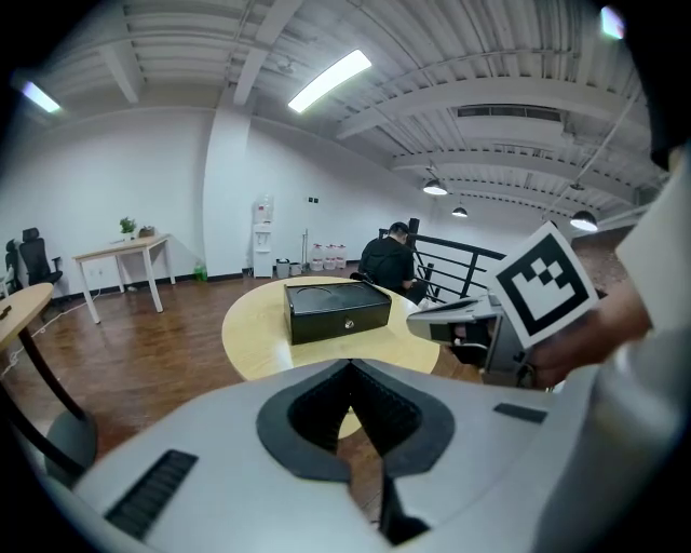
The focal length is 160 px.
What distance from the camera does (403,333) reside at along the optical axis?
401 millimetres

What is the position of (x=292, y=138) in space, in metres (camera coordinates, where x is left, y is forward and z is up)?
(0.954, 2.200, 2.377)

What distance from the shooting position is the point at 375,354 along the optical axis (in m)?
0.318

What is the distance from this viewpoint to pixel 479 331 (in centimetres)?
11.8

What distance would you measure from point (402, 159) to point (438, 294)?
167.88 inches

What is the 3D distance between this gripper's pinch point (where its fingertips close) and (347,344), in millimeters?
248

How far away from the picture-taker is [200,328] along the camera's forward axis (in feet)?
3.789

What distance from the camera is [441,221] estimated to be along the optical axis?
529.3 centimetres

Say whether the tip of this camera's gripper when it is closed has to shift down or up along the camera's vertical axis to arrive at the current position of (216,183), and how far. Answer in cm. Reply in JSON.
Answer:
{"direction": "up", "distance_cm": 135.9}

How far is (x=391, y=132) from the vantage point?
8.183ft

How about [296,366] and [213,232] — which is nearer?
[296,366]

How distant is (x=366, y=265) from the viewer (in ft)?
4.357

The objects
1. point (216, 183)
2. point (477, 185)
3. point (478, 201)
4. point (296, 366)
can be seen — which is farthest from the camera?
point (478, 201)

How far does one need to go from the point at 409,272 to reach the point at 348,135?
9.649 ft

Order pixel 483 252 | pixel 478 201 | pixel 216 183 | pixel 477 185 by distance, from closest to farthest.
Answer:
pixel 483 252
pixel 216 183
pixel 477 185
pixel 478 201

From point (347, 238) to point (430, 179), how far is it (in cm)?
358.5

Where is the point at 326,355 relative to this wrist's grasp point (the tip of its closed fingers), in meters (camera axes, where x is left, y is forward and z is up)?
(0.050, 0.189, -0.098)

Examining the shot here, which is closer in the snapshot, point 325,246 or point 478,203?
point 325,246

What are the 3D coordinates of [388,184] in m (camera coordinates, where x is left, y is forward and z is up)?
(-1.030, 3.813, 2.431)

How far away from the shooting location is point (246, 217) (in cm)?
224.6

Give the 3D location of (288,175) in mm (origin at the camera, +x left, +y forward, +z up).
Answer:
(1012, 2431, 1756)

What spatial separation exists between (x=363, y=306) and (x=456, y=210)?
568.4 cm

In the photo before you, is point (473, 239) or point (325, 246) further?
point (473, 239)

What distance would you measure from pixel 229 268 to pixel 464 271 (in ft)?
18.693

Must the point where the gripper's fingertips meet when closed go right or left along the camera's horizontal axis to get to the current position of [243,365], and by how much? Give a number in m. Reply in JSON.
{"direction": "left", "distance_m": 0.193}

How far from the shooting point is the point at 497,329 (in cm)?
9.4

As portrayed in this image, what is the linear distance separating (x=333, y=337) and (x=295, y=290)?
149 mm
